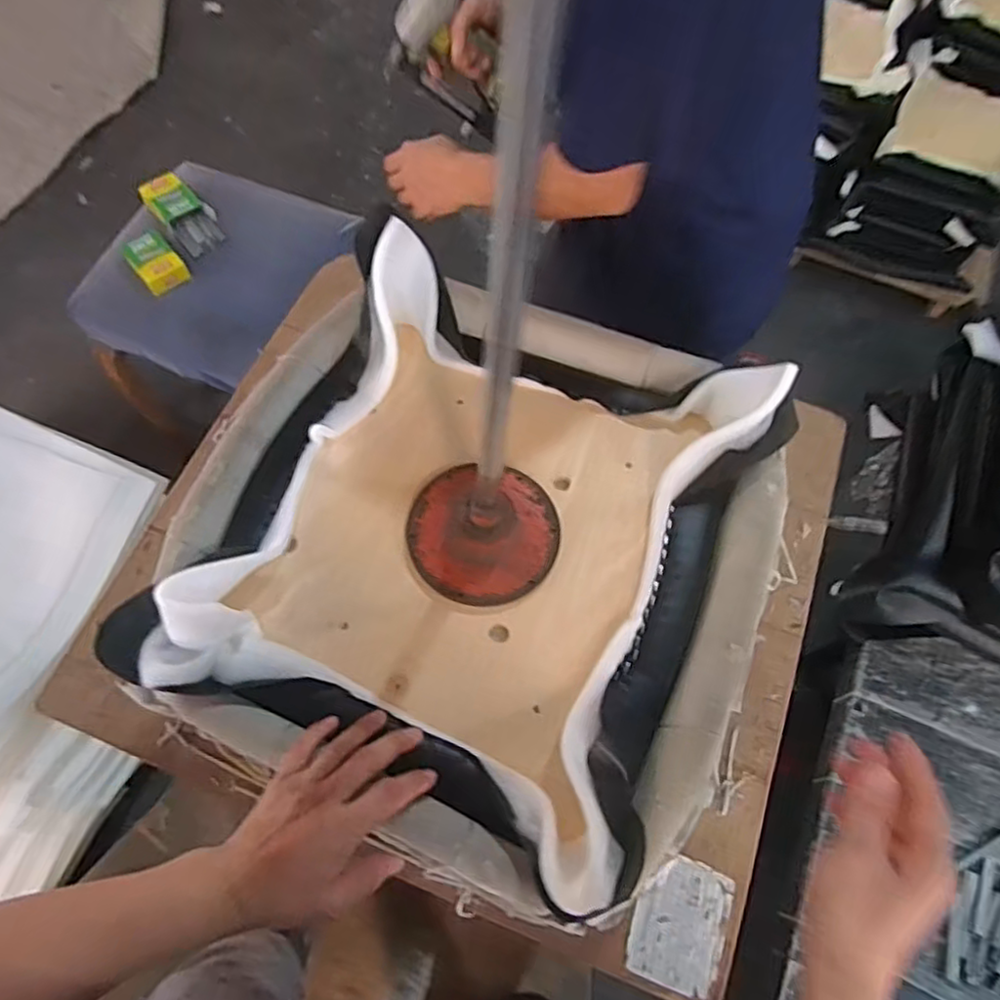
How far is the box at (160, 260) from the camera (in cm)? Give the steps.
Edges: (136, 237), (175, 289)
True size ≈ 12.1 cm
Apparent size = √((175 - 136)² + (289 - 237)²) = 65 px
Focal length ≈ 660 px
Distance from the camera = focal length × true size / apparent size = 660 × 12.1 / 65 = 122.9 cm
